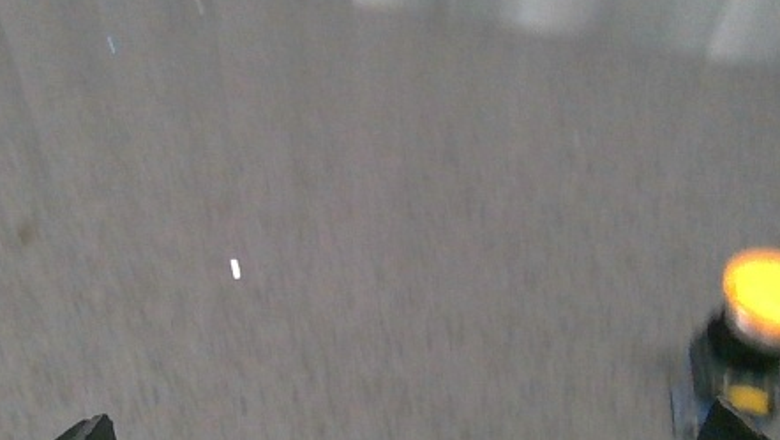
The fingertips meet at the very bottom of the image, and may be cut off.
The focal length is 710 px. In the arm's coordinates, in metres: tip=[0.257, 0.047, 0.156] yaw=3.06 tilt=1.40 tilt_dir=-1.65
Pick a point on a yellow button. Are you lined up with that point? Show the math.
Yellow button: pixel (768, 333)
Spot straight below the gripper: below the image
Gap right in the image: about 0.143 m
Gap up in the image: about 0.112 m
Image right, in the arm's axes = (cos(yaw), sin(yaw)) = (cos(3.06), sin(3.06)) = (-0.997, 0.082)
Image up, in the arm's axes = (-sin(yaw), cos(yaw)) = (-0.082, -0.997)
Move = gap right * image right + gap up * image up = 0.143 * (-0.997, 0.082) + 0.112 * (-0.082, -0.997) = (-0.152, -0.100) m
Goal = tip + move = (0.257, 0.047) + (-0.152, -0.100) = (0.105, -0.053) m
Distance to move = sqrt((-0.152)^2 + (-0.100)^2) = 0.182 m
Lined up (within 0.02 m)? 0.182 >= 0.02, so no
